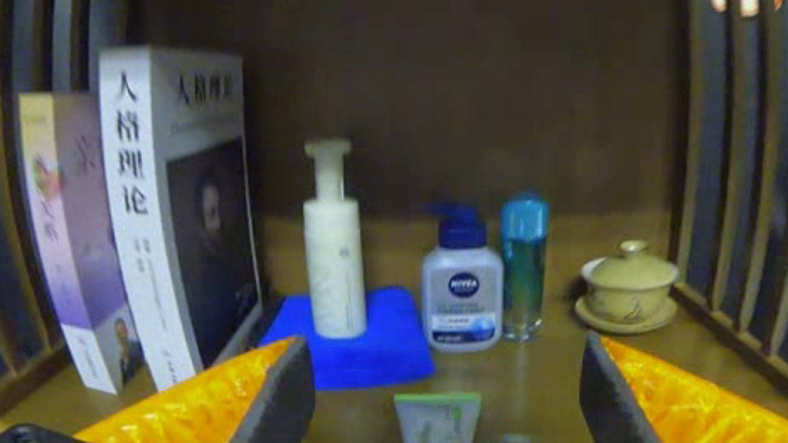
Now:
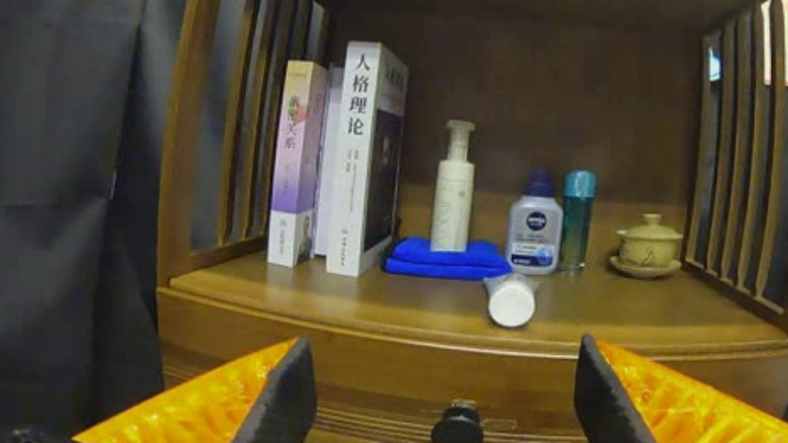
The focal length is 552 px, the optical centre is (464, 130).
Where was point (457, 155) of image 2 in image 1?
[328, 194]
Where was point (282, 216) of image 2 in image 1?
[76, 332]
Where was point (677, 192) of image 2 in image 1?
[661, 201]
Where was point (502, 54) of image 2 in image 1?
[388, 17]
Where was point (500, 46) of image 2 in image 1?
[384, 4]
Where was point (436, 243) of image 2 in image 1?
[321, 323]
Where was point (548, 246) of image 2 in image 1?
[484, 316]
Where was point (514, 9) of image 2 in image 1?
out of view
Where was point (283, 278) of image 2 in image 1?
hidden
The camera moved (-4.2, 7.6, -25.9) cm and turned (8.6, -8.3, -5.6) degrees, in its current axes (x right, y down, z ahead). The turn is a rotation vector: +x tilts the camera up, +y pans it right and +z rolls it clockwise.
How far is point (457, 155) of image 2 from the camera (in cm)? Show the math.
In image 1: (328, 194)
Lens distortion: too large to triangulate
Depth ≈ 65.6 cm
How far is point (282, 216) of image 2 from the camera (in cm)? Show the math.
In image 1: (76, 332)
Lens distortion: too large to triangulate
Depth ≈ 53.9 cm
